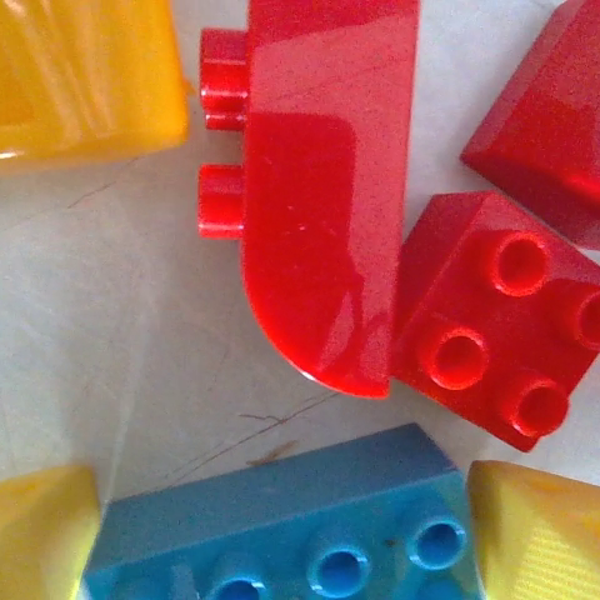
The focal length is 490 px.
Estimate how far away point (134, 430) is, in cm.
9.2
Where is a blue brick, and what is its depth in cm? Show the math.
Pixel: (359, 519)
Edges: (108, 512), (468, 512)
Size in pixels = 468 - 108 = 360 px
True size: about 6.4 cm
Depth = focal length * true size / size in pixels = 490 * 6.4 / 360 = 8.7 cm
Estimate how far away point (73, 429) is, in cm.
9.0
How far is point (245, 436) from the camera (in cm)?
9.4
